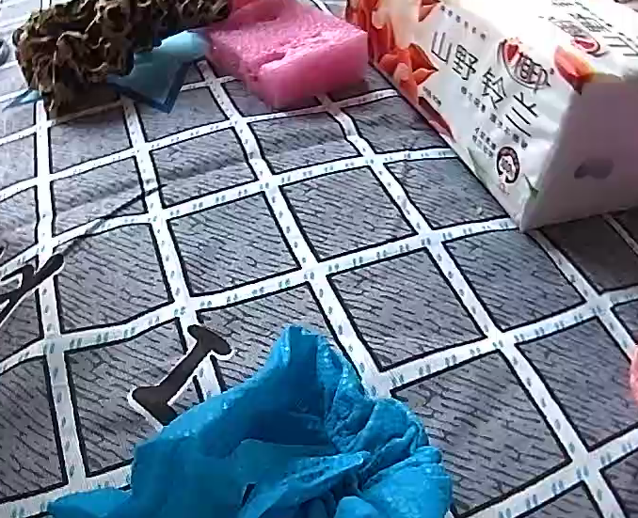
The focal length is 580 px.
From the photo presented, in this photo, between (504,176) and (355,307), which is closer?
(355,307)

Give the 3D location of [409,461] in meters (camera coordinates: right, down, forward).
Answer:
(0.017, 0.038, 0.104)

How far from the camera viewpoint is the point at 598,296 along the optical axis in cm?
16.9

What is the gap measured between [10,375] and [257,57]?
0.154 meters

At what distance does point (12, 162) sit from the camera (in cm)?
21.2

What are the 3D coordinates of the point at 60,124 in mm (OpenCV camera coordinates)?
(-111, -62, 230)

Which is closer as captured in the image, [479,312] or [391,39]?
[479,312]

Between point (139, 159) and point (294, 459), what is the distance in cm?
14.5

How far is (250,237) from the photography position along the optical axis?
7.15 inches

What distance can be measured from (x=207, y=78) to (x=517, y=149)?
0.145 metres

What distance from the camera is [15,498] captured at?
0.118m

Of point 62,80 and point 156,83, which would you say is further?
point 156,83

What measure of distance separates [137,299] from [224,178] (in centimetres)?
5.8

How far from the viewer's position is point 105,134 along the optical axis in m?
0.222

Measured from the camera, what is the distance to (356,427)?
112mm

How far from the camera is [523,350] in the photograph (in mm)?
152

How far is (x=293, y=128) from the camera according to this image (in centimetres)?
22.0
